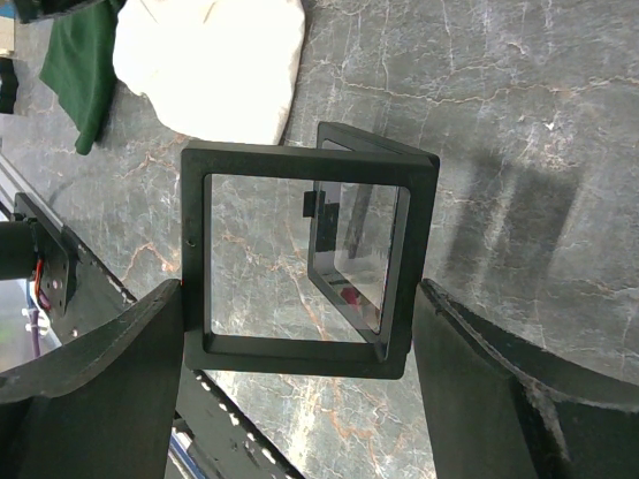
What is the depth value of the surface at 137,464, in centimetres? Return JSON.
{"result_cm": 9.8}
please estimate depth for the surface at 539,70
[centimetres] Return JSON.
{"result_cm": 16.3}
Which has the larger distance to the camera, the surface at 202,454 or the surface at 91,246? Return JSON.
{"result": "surface at 91,246"}
Depth to the surface at 13,261, please. [centimetres] Return JSON.
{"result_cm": 49.4}
Camera distance of the surface at 464,295, in centimetres? Return JSON.
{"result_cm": 18.6}
